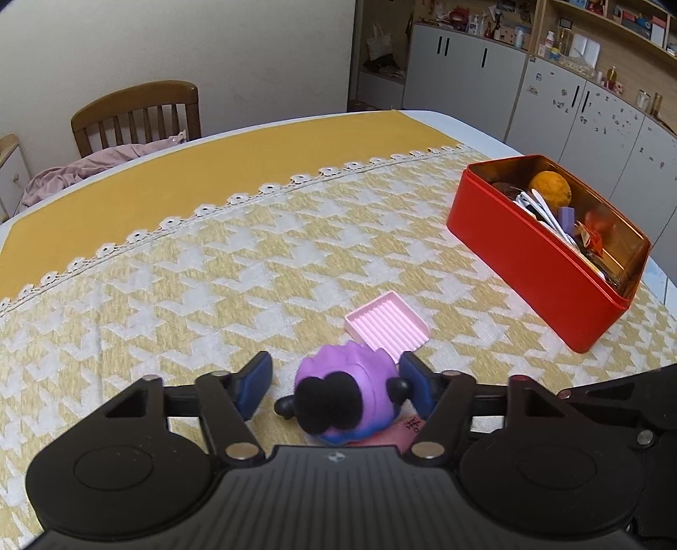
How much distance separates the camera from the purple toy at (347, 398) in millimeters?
roughly 121 millimetres
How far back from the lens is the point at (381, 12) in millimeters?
roughly 2132 millimetres
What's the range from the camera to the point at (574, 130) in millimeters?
roughly 1319 millimetres
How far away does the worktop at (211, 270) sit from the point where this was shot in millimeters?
roughly 230 millimetres
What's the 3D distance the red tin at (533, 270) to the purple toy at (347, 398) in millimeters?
roughly 186 millimetres
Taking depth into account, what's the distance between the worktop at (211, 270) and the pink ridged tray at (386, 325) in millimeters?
roughly 136 millimetres
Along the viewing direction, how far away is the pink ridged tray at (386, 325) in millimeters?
roughly 203 millimetres
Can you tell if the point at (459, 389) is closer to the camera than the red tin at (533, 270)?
yes
